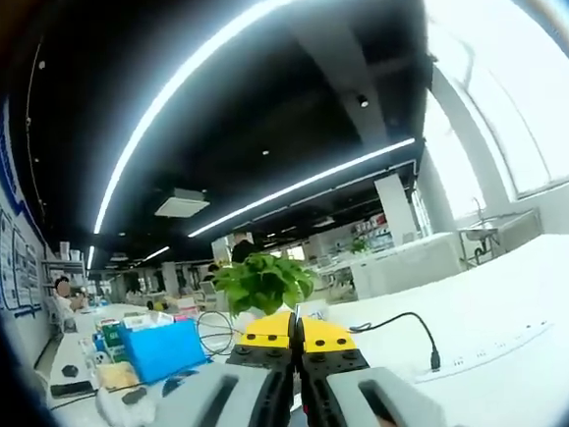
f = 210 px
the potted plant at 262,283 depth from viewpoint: 25.1 inches
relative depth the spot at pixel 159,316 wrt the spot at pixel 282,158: -114.7 inches
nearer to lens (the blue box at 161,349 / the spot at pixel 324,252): The blue box at 161,349
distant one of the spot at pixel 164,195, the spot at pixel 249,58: The spot at pixel 164,195
